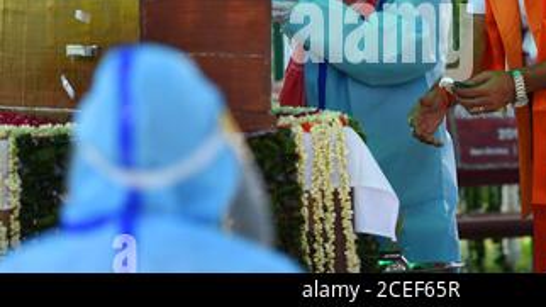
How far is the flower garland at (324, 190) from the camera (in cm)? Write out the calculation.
Endpoints: (307, 108), (319, 272)
True span ≈ 38.1 cm
Apparent span = √((319 − 307)² + (272 − 108)²) = 164 px
Focal length ≈ 3160 px
Depth = focal length × true span ÷ apparent span = 3160 × 38.1 ÷ 164 = 734.1 cm
